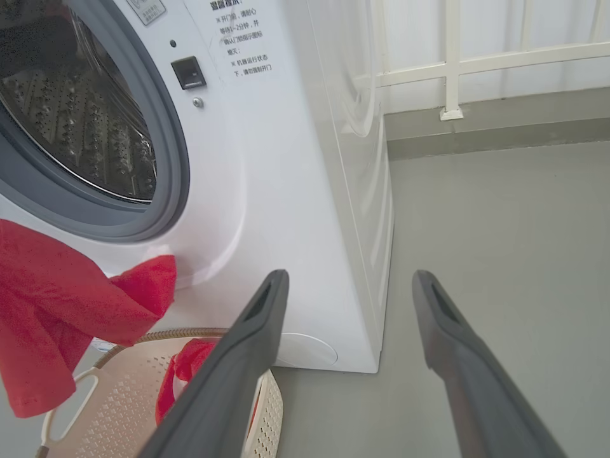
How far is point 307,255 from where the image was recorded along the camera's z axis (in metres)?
0.309

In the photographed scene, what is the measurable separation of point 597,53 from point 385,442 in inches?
40.45

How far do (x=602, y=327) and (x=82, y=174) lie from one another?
767mm

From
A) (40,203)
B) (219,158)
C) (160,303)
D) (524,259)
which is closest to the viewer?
(219,158)

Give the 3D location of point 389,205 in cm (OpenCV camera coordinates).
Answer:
(17.4, -4.6, 61.7)

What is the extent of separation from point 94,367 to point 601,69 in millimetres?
1335

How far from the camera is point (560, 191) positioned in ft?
2.063

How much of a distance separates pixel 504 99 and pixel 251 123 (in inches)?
37.71

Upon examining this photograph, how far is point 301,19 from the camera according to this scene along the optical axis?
21.0 centimetres

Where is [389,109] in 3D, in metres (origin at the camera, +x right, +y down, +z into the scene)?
(0.263, -0.370, 0.942)

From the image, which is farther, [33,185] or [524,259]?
[524,259]

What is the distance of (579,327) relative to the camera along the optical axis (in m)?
0.397

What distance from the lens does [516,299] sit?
46.3 cm

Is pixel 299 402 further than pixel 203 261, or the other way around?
pixel 299 402

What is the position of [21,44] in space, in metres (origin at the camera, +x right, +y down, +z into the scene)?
(-0.386, -0.252, 0.446)

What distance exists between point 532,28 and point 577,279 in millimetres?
678

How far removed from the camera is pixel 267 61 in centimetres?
20.6

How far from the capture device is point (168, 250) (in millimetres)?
398

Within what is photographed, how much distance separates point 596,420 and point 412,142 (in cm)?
71.3

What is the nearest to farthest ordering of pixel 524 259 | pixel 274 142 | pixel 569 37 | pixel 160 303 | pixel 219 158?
1. pixel 274 142
2. pixel 219 158
3. pixel 160 303
4. pixel 524 259
5. pixel 569 37

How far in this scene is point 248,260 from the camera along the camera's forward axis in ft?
1.118

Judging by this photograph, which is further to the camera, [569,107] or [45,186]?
[569,107]

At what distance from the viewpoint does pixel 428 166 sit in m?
0.853
